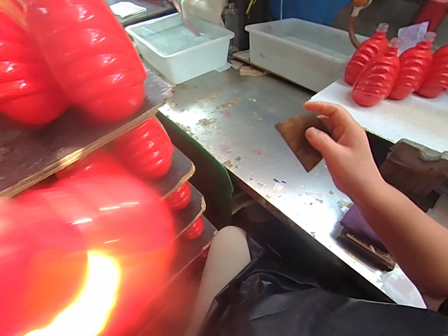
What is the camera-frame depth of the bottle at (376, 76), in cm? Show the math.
Edge pixels: (399, 39), (356, 103)
True span across the view ≈ 22.6 cm
Span in the image = sqrt((399 - 356)^2 + (103 - 39)^2) = 77 px
Focal length ≈ 210 px
Distance = focal length * true span / span in the image = 210 * 22.6 / 77 = 61.6 cm
